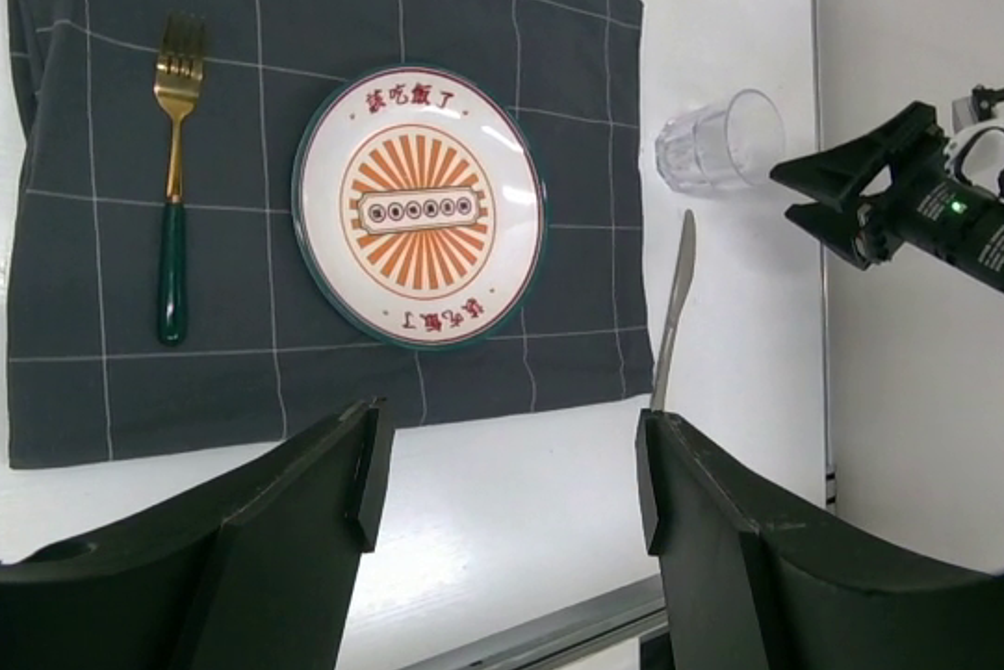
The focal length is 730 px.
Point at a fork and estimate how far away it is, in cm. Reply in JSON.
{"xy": [180, 51], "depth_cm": 42.3}
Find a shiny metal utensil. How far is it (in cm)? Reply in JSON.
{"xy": [683, 270], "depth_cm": 69.7}
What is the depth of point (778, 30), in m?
0.784
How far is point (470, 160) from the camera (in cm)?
54.8
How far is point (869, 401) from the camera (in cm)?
87.5
